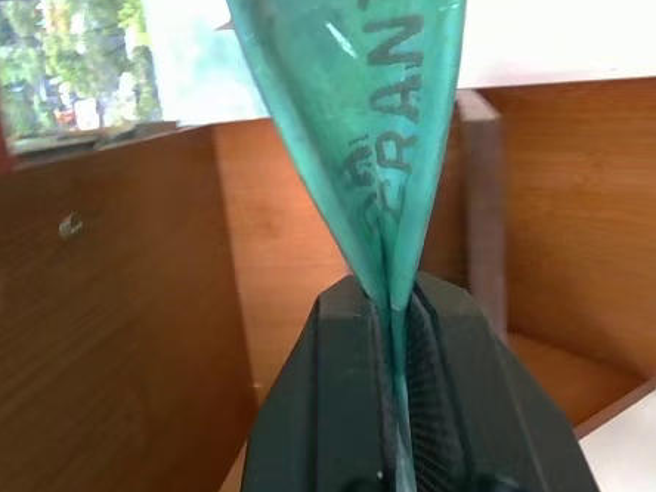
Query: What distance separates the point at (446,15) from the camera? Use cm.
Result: Looks like 9.4 cm.
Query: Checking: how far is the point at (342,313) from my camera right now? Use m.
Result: The point at (342,313) sits about 0.079 m away.
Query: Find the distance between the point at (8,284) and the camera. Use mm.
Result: 183 mm or so.
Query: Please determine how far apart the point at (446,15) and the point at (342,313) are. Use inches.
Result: Around 2.0 in, point to point.
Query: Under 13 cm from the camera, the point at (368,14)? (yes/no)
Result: yes
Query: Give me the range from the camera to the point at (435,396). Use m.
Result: 0.068 m, roughly.
